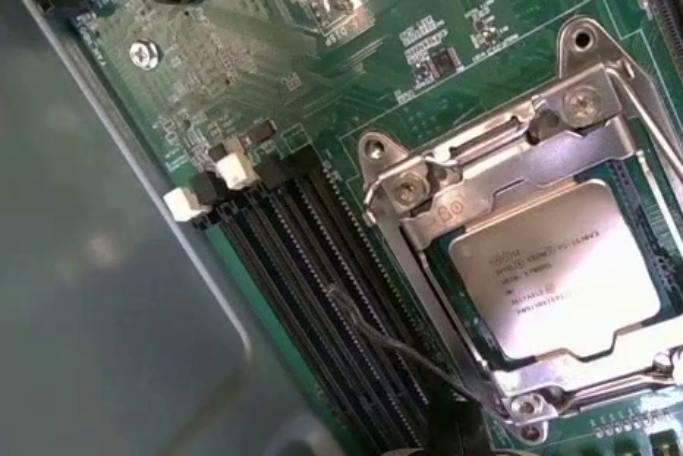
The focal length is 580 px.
To pass between the thin lever and the cpu without going around either, which side of the cpu should the fingers skim past, left or right? left
To drag the cpu away from the thin lever, should I pull it rightward in the picture? yes
